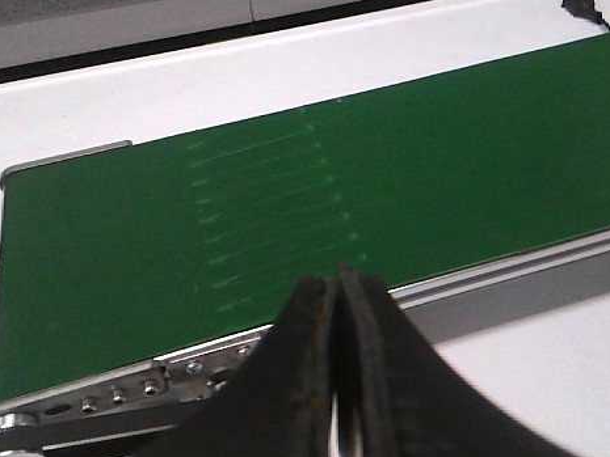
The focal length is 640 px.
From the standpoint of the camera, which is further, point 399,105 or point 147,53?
point 147,53

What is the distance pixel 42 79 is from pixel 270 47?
19.8 centimetres

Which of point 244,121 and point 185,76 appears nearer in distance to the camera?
point 244,121

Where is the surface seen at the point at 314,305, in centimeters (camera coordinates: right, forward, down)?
(0.1, 9.8, 1.2)

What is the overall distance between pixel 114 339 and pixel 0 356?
2.10 inches

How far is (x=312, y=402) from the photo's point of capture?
0.073m

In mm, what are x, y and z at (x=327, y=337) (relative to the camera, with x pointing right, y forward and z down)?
(3, 91, 15)

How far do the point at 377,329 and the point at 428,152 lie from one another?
1.013 feet

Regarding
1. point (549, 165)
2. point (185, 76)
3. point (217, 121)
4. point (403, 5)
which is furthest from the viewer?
point (403, 5)

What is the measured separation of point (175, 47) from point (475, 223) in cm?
35.0

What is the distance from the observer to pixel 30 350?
32.7 centimetres

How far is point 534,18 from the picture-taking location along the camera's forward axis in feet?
1.869

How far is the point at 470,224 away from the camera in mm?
351

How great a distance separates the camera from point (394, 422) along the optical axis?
68mm

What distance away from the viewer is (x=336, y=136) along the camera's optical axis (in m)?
0.402

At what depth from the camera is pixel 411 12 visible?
589 millimetres

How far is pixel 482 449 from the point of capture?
0.062 metres

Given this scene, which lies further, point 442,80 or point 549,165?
point 442,80

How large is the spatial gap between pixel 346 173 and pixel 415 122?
0.198ft

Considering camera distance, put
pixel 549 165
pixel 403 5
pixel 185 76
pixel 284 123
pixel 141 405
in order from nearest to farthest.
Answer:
1. pixel 141 405
2. pixel 549 165
3. pixel 284 123
4. pixel 185 76
5. pixel 403 5

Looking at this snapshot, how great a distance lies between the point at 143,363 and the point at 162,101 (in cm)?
27.9

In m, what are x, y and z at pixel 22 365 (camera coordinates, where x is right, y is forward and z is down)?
(-0.133, 0.321, 0.064)

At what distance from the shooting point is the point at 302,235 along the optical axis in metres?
0.357
